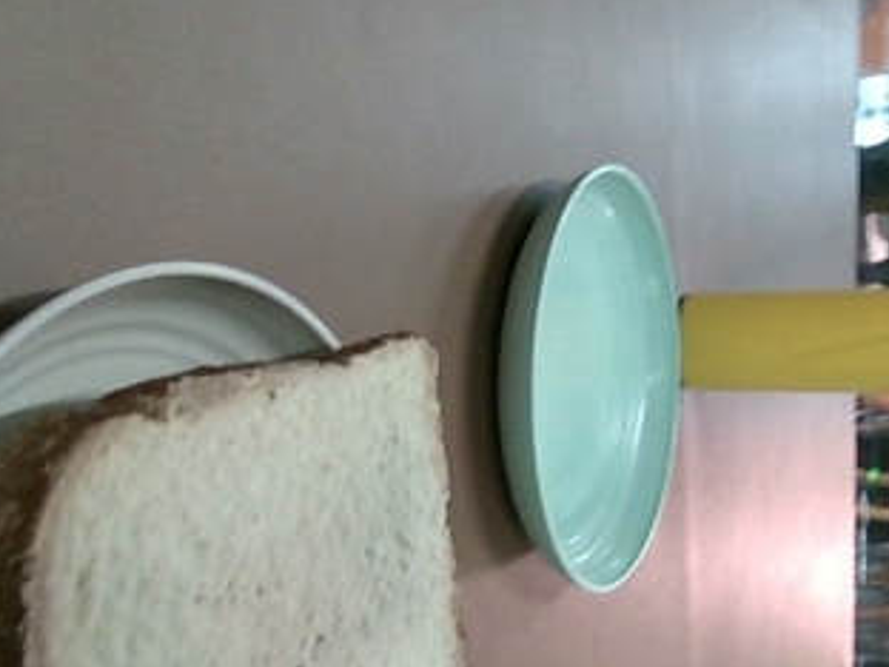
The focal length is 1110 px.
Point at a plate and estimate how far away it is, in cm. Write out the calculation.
Pixel: (588, 371)
Edge pixels: (589, 175), (589, 588)
Span in the image = 588 - 175 = 413 px
True span: about 19.6 cm
Distance = focal length * true span / span in the image = 1110 * 19.6 / 413 = 52.7 cm
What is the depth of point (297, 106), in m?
0.342
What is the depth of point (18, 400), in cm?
24.2
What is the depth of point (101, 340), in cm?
25.8
